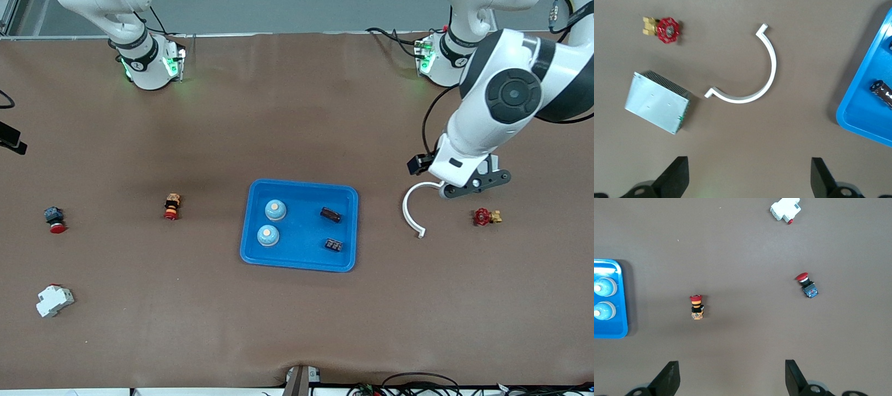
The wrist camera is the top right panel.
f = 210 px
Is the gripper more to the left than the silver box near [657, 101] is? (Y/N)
N
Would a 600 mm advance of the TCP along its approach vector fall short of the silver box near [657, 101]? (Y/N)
N
